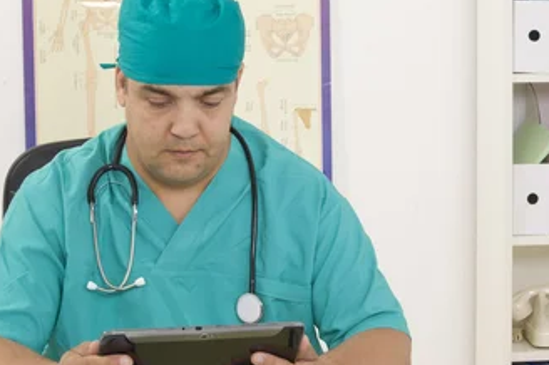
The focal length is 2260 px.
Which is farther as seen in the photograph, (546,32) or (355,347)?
(546,32)

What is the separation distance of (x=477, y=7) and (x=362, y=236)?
173cm

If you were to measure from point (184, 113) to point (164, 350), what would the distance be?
61cm

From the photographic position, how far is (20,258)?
350 cm

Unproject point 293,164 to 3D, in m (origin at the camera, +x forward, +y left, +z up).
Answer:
(3.74, -0.03, 0.03)

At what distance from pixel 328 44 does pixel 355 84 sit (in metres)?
0.12

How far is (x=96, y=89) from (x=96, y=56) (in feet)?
0.26

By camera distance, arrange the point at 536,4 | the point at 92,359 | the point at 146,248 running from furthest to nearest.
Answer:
the point at 536,4 → the point at 146,248 → the point at 92,359

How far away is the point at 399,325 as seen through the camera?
3.62 m

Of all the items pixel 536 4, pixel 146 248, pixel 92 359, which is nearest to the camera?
pixel 92 359

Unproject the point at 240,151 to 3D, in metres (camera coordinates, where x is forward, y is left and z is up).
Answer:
(3.72, 0.06, 0.05)

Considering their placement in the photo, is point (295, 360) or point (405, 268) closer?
point (295, 360)

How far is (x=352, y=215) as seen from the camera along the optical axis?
12.3 ft

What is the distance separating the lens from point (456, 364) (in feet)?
18.1

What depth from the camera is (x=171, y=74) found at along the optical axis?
3.44 m

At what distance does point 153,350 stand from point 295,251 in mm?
728

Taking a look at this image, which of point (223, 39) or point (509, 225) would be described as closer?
point (223, 39)

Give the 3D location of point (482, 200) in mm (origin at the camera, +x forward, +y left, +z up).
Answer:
(5345, -493, -42)

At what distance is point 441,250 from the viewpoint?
17.9 ft

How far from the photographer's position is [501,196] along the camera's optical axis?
202 inches

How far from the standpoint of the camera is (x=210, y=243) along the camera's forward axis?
360 centimetres

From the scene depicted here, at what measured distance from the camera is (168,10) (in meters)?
3.45

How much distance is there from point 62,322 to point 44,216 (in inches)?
6.9
